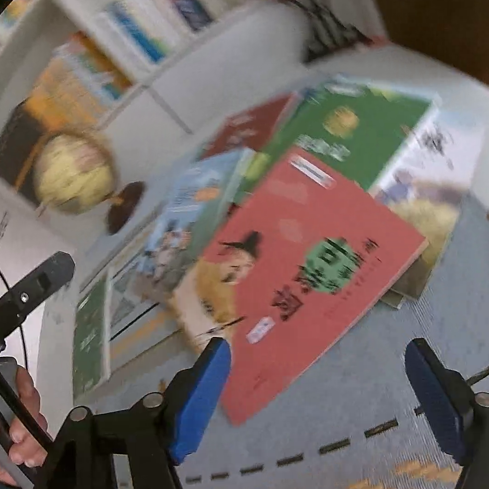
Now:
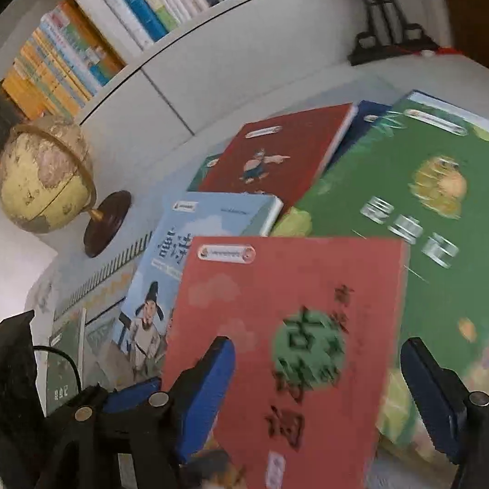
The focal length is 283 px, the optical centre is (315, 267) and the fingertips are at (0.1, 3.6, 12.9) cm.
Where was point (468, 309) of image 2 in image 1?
[354, 175]
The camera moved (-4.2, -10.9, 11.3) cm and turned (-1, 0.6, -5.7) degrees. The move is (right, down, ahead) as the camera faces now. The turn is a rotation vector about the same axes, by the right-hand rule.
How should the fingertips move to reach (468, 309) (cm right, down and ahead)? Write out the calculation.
Match in image 1: (354, 175)
Lens distortion: too large to triangulate
Depth by eye ≈ 13.6 cm
Right of the camera ≈ 8.3 cm
Down from the camera ≈ 2.2 cm
Offset = (right, down, depth) - fingertips = (8.3, 2.2, 13.6) - (0.1, 3.6, 12.9) = (8.2, -1.4, 0.7) cm
Between the fingers? no
